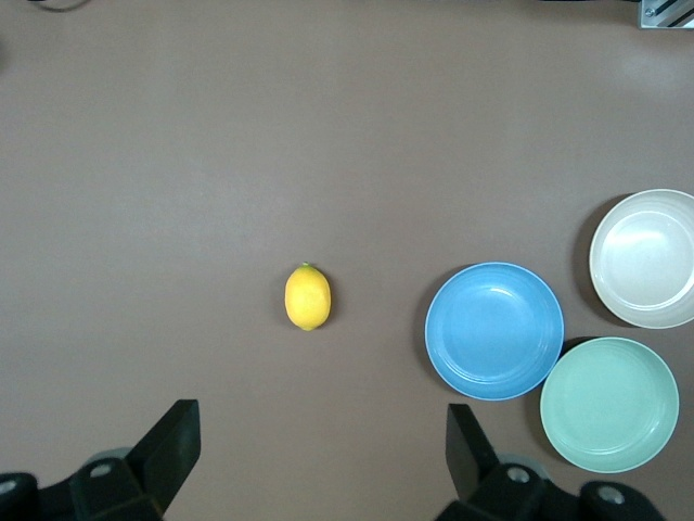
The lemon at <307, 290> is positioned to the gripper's left.
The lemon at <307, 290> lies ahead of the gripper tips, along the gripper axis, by 0.393 m.
